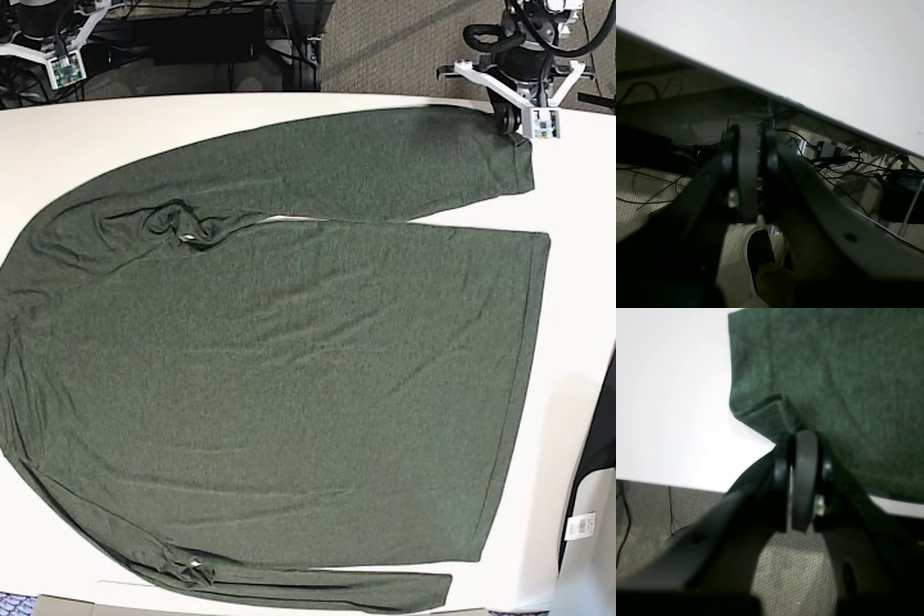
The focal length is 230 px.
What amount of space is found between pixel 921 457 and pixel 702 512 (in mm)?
778

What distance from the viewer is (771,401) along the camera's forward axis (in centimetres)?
12.6

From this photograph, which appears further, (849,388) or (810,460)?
(849,388)

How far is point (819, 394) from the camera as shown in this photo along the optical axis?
124mm

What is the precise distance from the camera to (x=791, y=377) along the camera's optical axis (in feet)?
0.43

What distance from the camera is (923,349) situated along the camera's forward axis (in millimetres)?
119

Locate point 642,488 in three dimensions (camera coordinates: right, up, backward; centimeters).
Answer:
(-43.0, -9.2, -86.1)

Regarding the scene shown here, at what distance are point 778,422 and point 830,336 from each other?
2.32 inches

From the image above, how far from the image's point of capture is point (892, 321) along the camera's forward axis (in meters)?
0.12

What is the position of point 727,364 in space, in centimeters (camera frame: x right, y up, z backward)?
(-2.3, 5.5, -13.6)

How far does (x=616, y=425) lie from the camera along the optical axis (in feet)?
0.48

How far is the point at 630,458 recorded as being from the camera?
5.65 inches

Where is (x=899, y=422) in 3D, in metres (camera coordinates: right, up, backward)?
(0.070, 0.021, -0.118)

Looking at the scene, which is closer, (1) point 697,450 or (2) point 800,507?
(2) point 800,507

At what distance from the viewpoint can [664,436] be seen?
0.461ft

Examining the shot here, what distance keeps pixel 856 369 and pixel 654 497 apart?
0.86 meters

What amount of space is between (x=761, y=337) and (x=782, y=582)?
767 mm

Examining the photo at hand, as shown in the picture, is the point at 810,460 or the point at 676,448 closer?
the point at 810,460

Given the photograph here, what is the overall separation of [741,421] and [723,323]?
5.9 centimetres

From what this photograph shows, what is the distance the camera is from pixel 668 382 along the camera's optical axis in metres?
0.14

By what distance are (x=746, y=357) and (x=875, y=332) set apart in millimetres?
74
